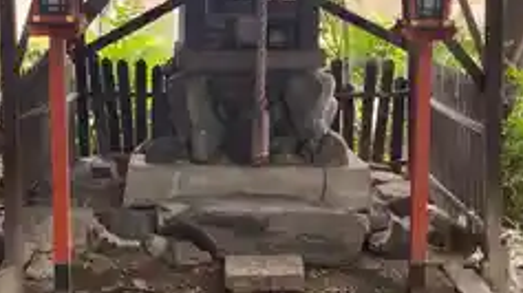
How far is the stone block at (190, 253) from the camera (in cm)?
614.8
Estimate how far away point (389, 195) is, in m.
7.344
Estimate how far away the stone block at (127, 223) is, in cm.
646.1
